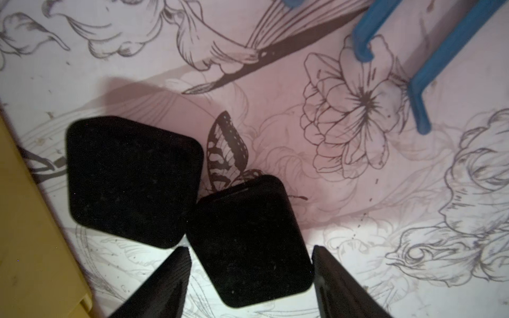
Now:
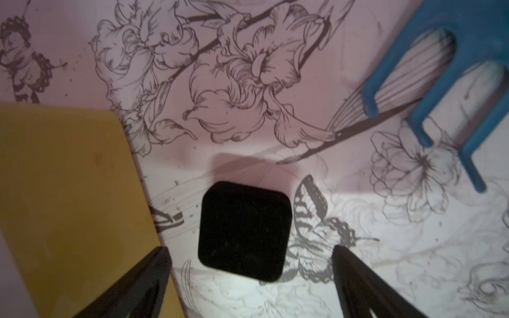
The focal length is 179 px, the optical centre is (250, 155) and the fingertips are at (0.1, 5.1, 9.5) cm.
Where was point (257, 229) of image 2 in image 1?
[142, 180]
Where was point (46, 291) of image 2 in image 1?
out of view
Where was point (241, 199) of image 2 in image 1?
[121, 140]
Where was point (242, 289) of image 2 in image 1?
[150, 253]
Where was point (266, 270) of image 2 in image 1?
[156, 233]
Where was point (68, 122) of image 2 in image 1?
out of view
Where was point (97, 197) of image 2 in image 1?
out of view
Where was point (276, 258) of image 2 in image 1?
[169, 219]
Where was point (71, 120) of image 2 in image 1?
out of view
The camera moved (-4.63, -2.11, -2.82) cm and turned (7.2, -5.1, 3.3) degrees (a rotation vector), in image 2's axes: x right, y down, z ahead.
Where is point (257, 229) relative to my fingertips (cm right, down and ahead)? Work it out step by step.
Same point in image 1: (142, 180)
Lens distortion: small
Corrected for the turn = (142, 180) rotated by (-7.2, 5.1, -3.3) degrees = (162, 207)
Parallax in x = 162 − 257 = -95 px
Pixels from centre = 162 − 250 = -88 px
Depth = (focal length × move right − pixels from centre × move ahead) ÷ parallax = (179 × (-4.63) − (-88) × (-2.82)) ÷ (-95) = (-828.77 − 248.16) ÷ (-95) = -1076.93 ÷ (-95) = 11.3 cm
Right of the camera ≈ 0.5 cm
Down from the camera ≈ 4.4 cm
Offset = (right, down, depth) − fingertips = (0.5, 4.4, 11.3) − (0.1, 5.1, 9.5) = (0.4, -0.7, 1.8) cm
Would closing now pinch that exact spot? no
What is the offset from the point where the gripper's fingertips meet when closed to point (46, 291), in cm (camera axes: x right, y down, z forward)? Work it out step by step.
Same point in image 1: out of view, so can't triangulate
Estimated depth ≈ 7.8 cm
Right of the camera ≈ -8.8 cm
Down from the camera ≈ 5.5 cm
Offset = (right, down, depth) − fingertips = (-8.8, 5.5, 7.8) − (0.1, 5.1, 9.5) = (-8.9, 0.4, -1.7) cm
Would closing now pinch that exact spot? no
